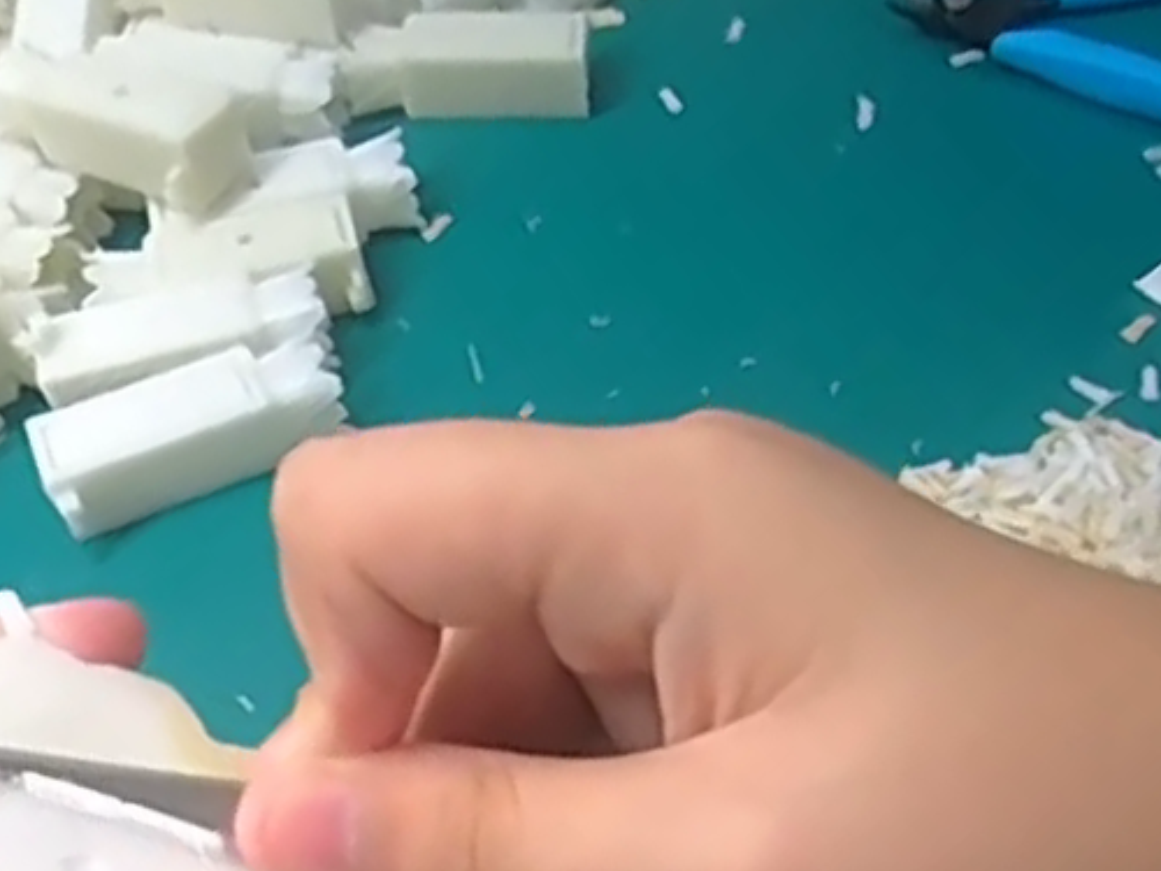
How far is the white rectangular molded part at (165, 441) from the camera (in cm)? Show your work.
Opposite edges: (42, 487), (341, 380)
True size ~ 6.6 cm
Size in the image = sqrt((341 - 42)**2 + (487 - 380)**2) = 318 px
Focal length ~ 1440 px
Depth = focal length * true size / size in the image = 1440 * 6.6 / 318 = 29.9 cm
